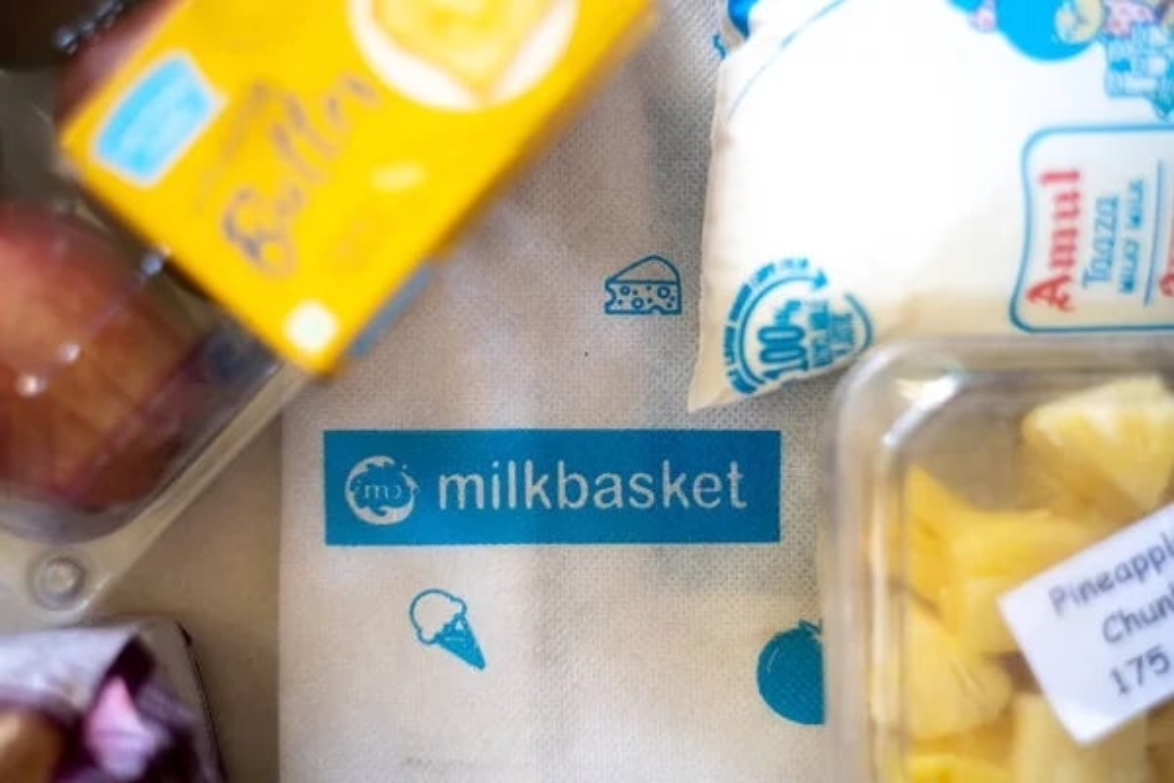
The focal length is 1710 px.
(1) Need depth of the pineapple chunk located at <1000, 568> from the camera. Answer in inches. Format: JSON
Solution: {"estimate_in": 16.1}
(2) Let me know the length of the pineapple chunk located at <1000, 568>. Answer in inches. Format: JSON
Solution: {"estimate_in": 1.5}
